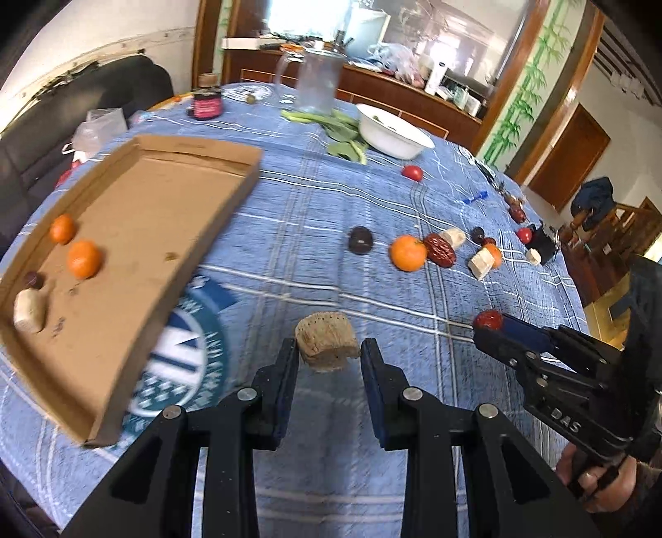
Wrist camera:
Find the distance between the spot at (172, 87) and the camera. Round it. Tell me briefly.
Its depth is about 34 inches.
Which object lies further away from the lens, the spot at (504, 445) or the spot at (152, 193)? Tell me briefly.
The spot at (152, 193), by depth.
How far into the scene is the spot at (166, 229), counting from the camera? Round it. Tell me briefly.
Roughly 8 inches.
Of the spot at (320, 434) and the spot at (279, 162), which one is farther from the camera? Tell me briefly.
Looks like the spot at (279, 162).
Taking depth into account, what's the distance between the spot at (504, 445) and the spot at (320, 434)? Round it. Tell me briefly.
About 5 inches, straight-line.
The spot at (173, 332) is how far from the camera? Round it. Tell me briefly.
I'd say 6 inches.
